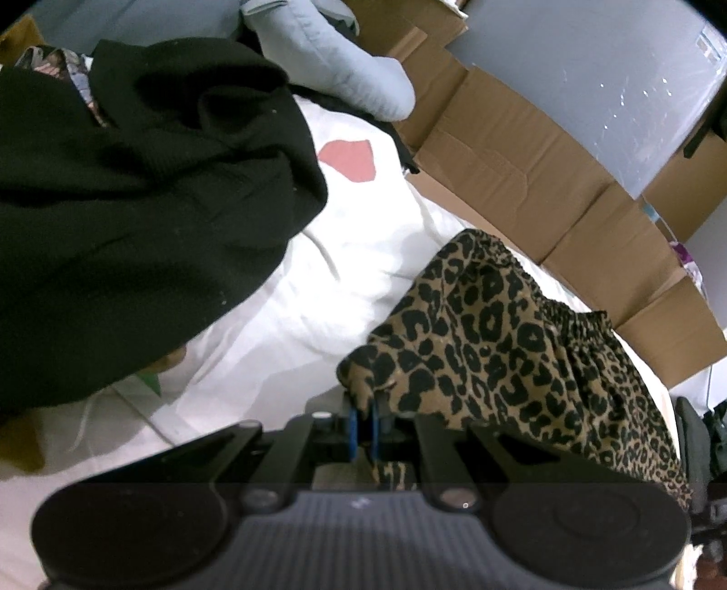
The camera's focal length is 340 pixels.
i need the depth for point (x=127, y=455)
5.0 inches

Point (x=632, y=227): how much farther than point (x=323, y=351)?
7.4 inches

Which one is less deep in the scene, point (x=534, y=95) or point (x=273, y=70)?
point (x=273, y=70)

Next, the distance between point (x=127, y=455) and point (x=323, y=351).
5.5 inches

